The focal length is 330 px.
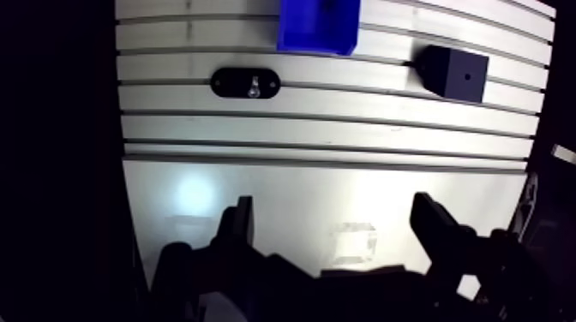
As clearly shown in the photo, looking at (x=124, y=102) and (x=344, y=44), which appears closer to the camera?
(x=344, y=44)

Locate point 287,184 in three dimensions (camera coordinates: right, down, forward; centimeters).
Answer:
(2.0, 3.3, 54.4)

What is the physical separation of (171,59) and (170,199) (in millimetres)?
238

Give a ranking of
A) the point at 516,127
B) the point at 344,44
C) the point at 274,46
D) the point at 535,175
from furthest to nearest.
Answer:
1. the point at 535,175
2. the point at 516,127
3. the point at 274,46
4. the point at 344,44

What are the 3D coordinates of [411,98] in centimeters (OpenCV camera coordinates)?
(22.1, -10.7, 49.9)

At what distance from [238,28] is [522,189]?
0.65 meters

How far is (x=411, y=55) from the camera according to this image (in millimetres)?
470

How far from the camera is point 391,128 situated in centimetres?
51.8

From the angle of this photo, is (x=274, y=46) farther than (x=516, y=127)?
No

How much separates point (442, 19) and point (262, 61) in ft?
0.99

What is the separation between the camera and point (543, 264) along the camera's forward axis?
2.00m

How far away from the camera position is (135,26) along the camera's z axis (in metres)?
0.44

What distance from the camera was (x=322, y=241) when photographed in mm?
597

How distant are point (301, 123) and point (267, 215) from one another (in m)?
0.17

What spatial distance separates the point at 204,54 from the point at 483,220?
63.1cm

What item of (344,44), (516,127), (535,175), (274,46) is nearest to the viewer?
(344,44)

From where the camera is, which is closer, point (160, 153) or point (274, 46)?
point (274, 46)

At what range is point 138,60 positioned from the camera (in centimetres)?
46.5

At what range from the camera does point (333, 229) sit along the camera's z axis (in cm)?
58.6

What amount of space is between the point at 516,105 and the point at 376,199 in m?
0.34

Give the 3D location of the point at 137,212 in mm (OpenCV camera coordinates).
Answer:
(-251, 88, 557)

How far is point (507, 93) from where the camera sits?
0.49 meters

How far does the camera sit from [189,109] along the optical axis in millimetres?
501
